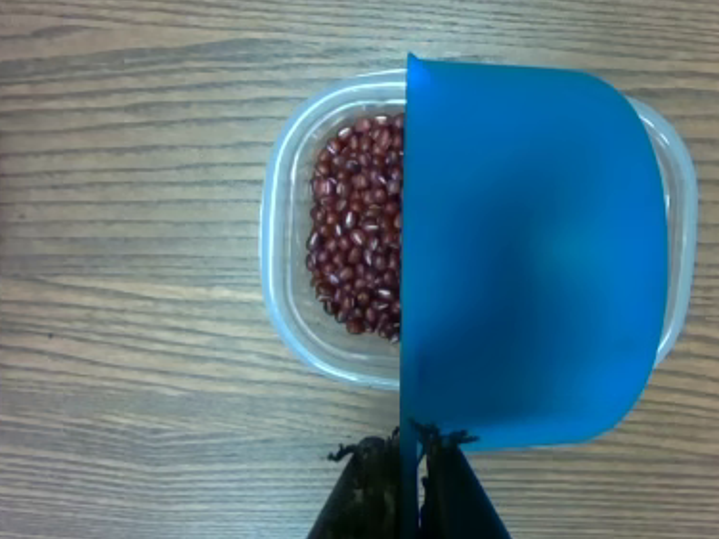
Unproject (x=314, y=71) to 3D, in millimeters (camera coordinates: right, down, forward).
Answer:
(-21, -94, 293)

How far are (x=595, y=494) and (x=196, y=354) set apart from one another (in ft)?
0.697

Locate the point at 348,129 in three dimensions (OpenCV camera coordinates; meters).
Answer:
(-0.004, -0.057, 0.252)

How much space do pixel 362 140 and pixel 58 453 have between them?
222 millimetres

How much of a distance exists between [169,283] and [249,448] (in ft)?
0.297

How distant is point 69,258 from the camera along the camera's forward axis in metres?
0.315

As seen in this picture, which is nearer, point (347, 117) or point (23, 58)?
point (347, 117)

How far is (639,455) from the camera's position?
0.998 feet

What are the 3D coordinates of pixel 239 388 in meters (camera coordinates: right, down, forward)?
(-0.058, 0.059, 0.316)

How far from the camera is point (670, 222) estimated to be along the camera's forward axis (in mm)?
223

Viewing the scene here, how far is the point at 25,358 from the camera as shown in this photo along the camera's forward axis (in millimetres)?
323

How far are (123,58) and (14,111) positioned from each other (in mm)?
58

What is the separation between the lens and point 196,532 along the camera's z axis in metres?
0.328

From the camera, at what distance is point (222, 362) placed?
31.5cm

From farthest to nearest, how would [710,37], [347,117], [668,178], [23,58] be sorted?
[23,58] > [710,37] > [347,117] > [668,178]

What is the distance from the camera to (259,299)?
0.309 meters

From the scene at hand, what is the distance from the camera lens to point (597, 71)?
0.282 meters

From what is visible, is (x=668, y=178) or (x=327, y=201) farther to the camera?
(x=327, y=201)

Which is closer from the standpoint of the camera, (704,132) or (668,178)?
(668,178)

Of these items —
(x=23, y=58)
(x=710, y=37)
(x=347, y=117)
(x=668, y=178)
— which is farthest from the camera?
(x=23, y=58)

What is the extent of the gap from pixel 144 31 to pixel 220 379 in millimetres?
170

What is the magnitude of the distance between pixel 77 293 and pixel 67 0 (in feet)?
0.452

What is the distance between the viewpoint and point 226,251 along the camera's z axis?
0.308 meters
